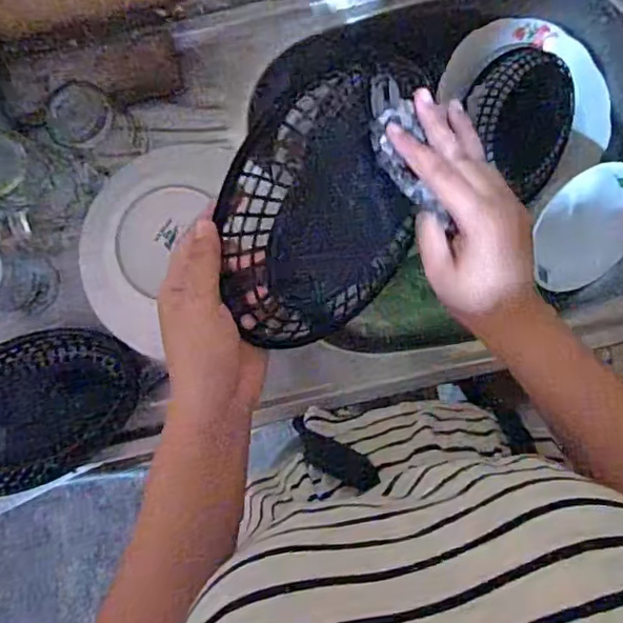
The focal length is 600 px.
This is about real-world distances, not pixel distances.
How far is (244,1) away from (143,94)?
144 mm

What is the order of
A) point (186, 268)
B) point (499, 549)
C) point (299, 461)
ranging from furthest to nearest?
point (299, 461), point (186, 268), point (499, 549)

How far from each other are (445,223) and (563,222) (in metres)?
0.371

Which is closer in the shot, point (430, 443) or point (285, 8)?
point (430, 443)

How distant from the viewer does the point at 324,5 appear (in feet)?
2.108

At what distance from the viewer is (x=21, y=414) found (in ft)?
2.063

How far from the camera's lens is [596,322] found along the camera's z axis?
0.607 metres

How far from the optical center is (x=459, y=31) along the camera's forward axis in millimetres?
643

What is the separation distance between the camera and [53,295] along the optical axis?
655mm

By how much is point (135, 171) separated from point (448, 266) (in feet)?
1.298

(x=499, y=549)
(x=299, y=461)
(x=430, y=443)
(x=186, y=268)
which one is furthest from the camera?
(x=299, y=461)

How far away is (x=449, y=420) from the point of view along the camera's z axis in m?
0.481

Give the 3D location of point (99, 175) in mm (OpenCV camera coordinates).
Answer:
(-208, -135, 622)

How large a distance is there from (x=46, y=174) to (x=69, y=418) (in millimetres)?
239

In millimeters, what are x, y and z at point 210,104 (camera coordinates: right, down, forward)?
(-106, -222, 662)

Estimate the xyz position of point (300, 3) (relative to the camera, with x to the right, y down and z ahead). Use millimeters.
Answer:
(-10, -325, 644)

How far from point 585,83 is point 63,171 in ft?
1.877

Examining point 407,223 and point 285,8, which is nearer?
point 407,223

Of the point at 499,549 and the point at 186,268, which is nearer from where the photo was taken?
the point at 499,549

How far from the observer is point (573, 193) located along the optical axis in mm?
671

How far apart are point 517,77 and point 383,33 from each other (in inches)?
5.92

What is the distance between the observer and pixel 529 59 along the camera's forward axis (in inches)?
25.44

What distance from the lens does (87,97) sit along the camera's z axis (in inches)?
24.02
